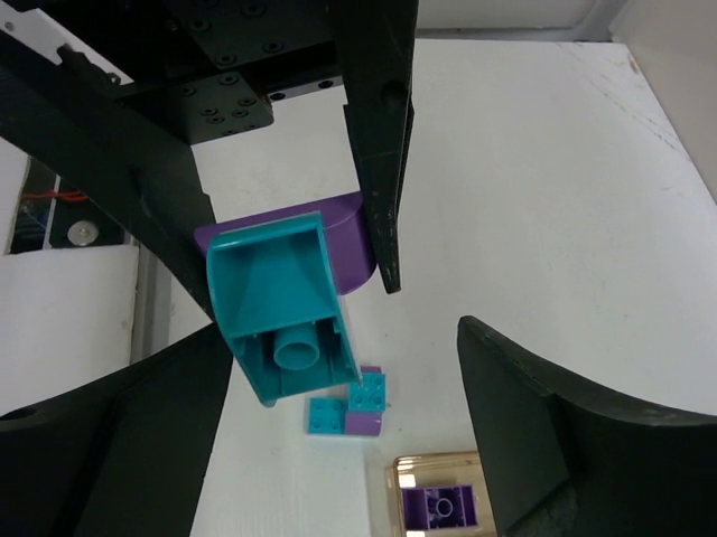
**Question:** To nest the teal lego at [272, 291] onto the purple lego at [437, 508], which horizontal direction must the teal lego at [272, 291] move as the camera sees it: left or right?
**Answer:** right

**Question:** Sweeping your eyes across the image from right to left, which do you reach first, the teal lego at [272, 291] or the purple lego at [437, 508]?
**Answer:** the purple lego

